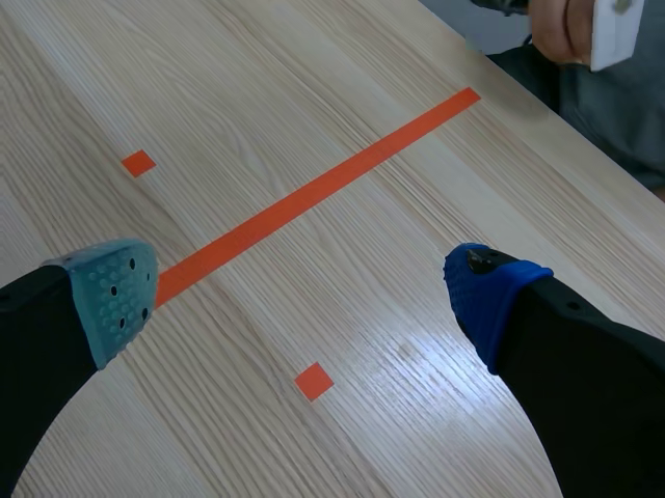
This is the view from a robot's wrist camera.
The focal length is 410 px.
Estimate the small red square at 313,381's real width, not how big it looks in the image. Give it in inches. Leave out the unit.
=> 0.8
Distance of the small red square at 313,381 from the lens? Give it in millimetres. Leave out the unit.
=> 277
